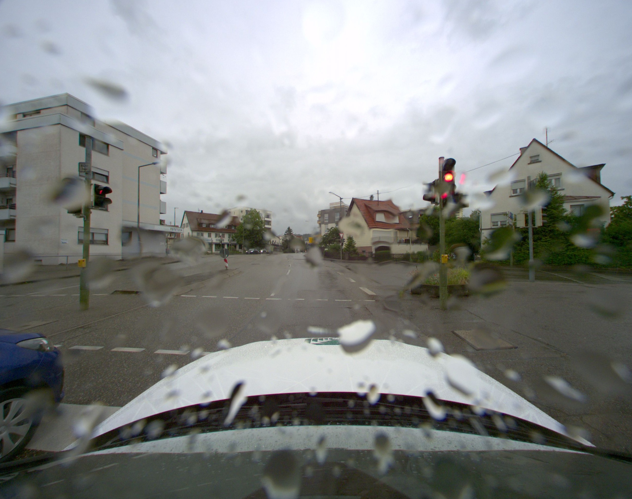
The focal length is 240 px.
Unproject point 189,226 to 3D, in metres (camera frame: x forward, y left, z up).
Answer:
(69.99, 38.87, 6.20)

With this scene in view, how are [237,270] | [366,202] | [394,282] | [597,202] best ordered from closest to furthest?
[394,282], [237,270], [597,202], [366,202]

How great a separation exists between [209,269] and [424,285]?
40.0ft

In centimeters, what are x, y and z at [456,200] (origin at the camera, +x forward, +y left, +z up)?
(526, -302, 105)

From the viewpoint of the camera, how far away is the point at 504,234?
73.0 feet

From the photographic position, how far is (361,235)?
34.7 m

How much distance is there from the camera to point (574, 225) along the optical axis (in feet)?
56.8

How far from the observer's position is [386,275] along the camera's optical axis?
13.1m

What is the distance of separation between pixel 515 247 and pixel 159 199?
4003 cm

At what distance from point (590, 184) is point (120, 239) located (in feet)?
141

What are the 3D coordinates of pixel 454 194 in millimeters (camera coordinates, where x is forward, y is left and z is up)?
(5396, -3069, 1200)

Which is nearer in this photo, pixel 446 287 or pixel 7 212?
pixel 446 287

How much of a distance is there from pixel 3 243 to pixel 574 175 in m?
38.5

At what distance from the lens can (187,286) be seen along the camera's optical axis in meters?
8.59

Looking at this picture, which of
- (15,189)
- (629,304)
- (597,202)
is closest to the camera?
(629,304)

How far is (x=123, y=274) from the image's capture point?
1400cm

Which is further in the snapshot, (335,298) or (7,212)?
(7,212)

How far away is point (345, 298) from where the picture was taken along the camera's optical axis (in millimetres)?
7168

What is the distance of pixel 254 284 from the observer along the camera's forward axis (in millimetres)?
10154

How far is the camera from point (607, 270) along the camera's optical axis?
50.0 feet

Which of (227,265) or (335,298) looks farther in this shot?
(227,265)

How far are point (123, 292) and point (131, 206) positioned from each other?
26264 millimetres

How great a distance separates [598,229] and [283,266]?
24.8 m
